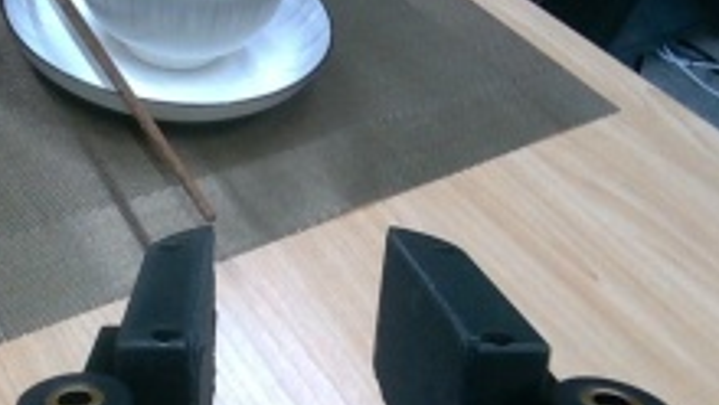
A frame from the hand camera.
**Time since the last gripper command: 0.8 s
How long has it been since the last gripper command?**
It has been 0.8 seconds since the last gripper command.

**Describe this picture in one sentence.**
Two dark gripper fingers reach over a wooden table towards a placemat, where a thin brown stick leans across a white plate holding a white bowl.

**Is it the case that the chopstick seen at x=109, y=70 lies farther from the camera than the point at x=717, y=70?**
no

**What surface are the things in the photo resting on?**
They are on a light wooden table partly covered by a woven grey-brown placemat.

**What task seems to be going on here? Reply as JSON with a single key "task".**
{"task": "picking up or placing a thin brown stick at a table setting"}

